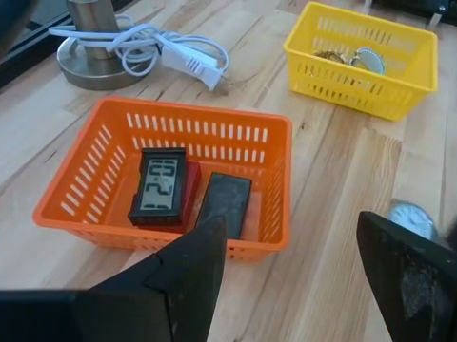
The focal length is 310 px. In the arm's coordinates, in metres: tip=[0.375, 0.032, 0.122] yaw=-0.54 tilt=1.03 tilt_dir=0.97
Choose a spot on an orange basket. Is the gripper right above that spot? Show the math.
Orange basket: at (85, 194)
Spot straight below the gripper: (266, 321)
Gap right in the picture ~ -0.133 m
Gap up in the picture ~ 0.073 m
Picture right, in the arm's axes = (cos(yaw), sin(yaw)) = (cos(-0.54), sin(-0.54)) = (0.858, -0.514)
Picture up, in the arm's axes = (-sin(yaw), cos(yaw)) = (0.514, 0.858)
Move = gap right * picture right + gap up * picture up = -0.133 * (0.858, -0.514) + 0.073 * (0.514, 0.858) = (-0.077, 0.131) m
New position = tip + move = (0.375, 0.032) + (-0.077, 0.131) = (0.298, 0.163) m
Length of the move = sqrt((-0.077)**2 + 0.131**2) = 0.152 m
Lined up (within 0.02 m)? 0.152 >= 0.02, so no
